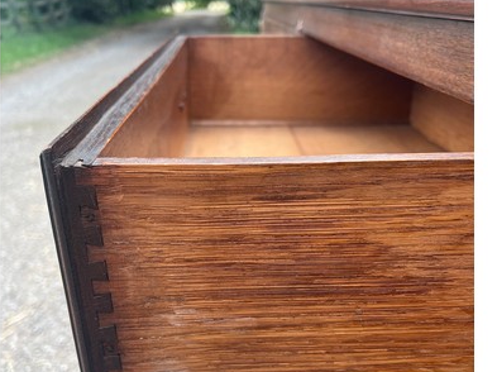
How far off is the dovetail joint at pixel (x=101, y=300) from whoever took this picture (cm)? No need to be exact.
37
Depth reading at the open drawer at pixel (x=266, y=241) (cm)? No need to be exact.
36
